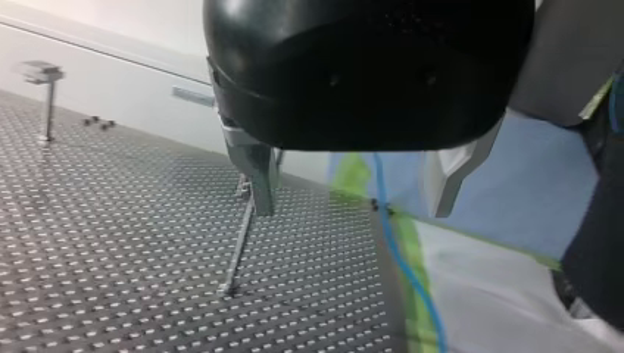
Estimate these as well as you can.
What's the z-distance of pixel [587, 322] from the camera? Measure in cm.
~69.8cm
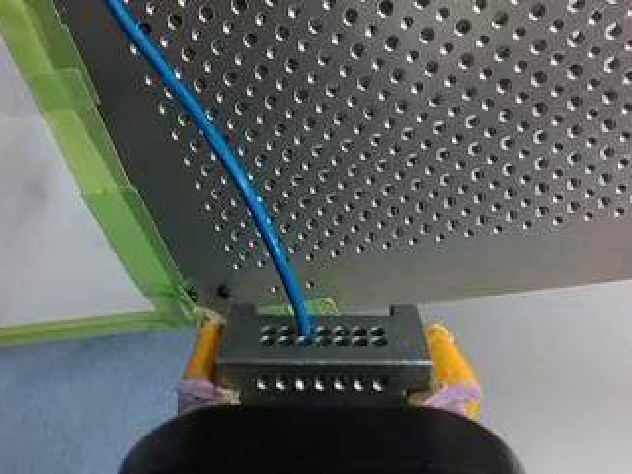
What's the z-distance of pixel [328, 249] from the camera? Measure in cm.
~45.4cm
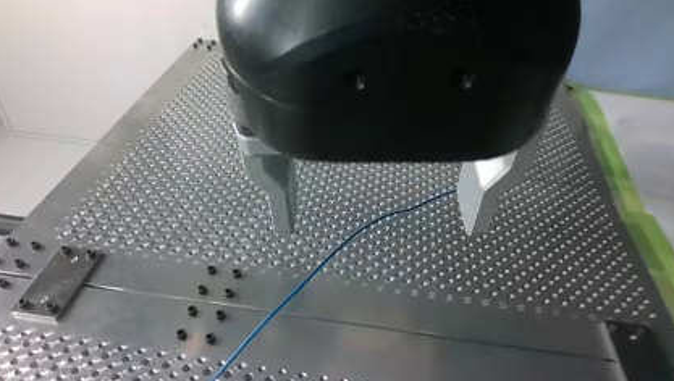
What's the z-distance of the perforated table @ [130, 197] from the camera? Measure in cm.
~66.7cm
